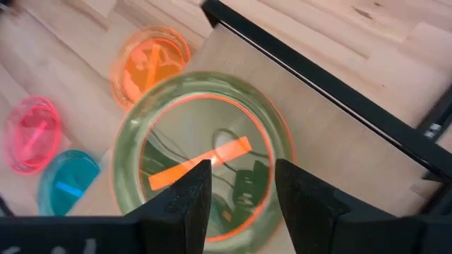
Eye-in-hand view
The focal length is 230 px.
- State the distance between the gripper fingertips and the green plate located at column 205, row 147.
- around 9.0 cm
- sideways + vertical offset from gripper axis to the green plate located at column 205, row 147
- 2.7 cm to the left and 2.8 cm down
